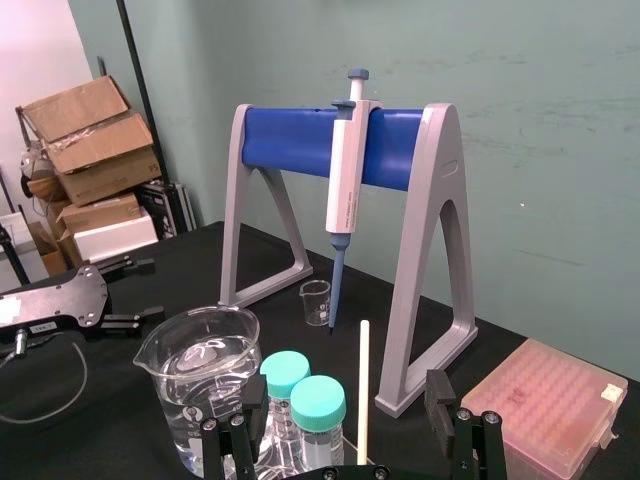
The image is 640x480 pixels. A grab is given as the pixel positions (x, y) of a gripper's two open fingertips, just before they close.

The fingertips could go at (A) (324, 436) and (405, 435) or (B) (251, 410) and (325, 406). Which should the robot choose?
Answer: A

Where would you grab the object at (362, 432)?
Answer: [[346, 399], [384, 400]]

